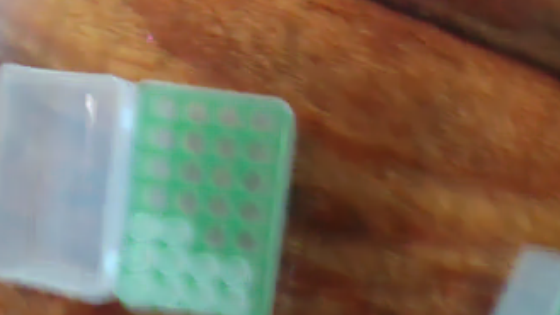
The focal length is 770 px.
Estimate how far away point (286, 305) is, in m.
0.575
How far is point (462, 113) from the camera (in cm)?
57.0
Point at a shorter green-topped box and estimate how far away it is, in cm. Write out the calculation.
Position in the image: (135, 172)
Edges: (116, 296), (144, 82)
Size in the image = √((144 − 116)² + (296 − 82)²) = 216 px
Actual size ≈ 12.2 cm
Distance = focal length × actual size / size in the image = 770 × 12.2 / 216 = 43.5 cm
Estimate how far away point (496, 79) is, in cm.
56.9
